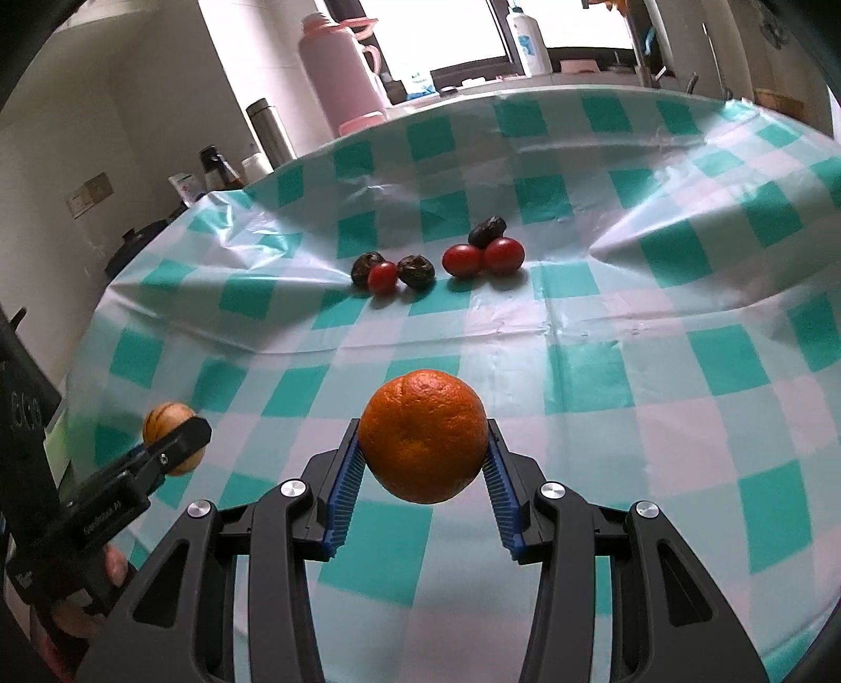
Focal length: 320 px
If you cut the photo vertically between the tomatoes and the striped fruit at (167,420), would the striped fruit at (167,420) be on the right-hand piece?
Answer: no
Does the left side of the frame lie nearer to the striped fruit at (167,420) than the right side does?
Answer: yes
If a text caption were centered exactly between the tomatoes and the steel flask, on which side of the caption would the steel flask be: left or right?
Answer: left
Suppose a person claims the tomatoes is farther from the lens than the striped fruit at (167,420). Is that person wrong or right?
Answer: right
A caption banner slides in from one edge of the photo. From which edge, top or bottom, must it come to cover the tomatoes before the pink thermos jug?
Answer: bottom
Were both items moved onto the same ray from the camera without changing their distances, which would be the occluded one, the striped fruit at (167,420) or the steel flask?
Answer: the steel flask
